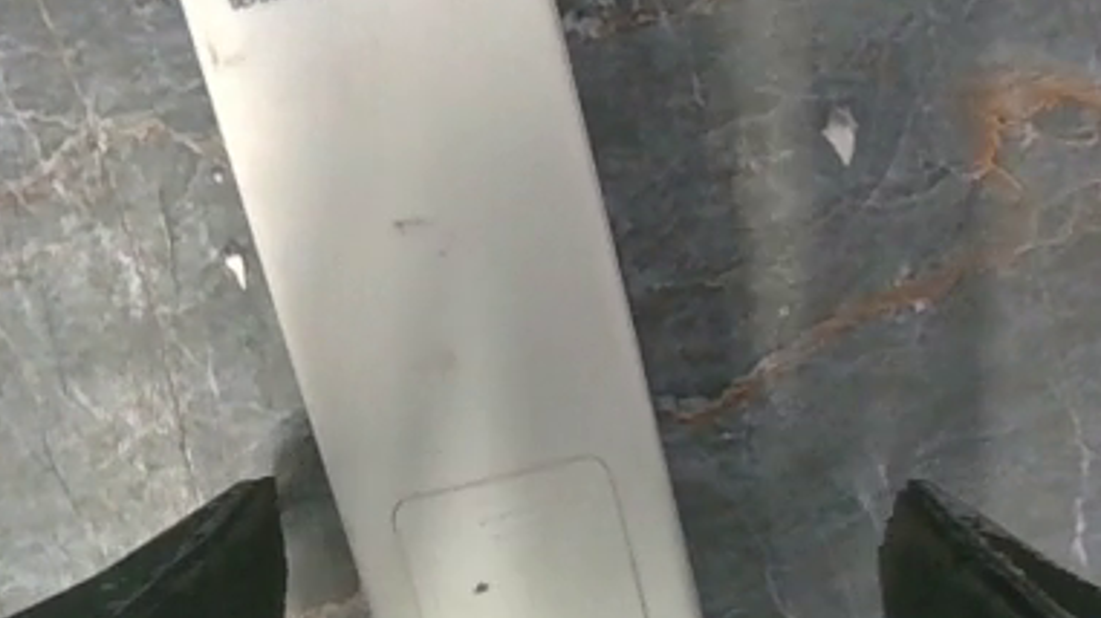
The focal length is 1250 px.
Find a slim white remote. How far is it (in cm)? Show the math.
Location: (478, 391)
Endpoints: (281, 327), (615, 244)
Span in the image = √((615 - 281)² + (327 - 244)²) = 344 px
Physical span ≈ 3.5 cm
Distance = focal length × physical span / span in the image = 1250 × 3.5 / 344 = 12.7 cm
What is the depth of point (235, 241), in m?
0.147
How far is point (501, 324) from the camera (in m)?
0.129
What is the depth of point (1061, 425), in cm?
15.5
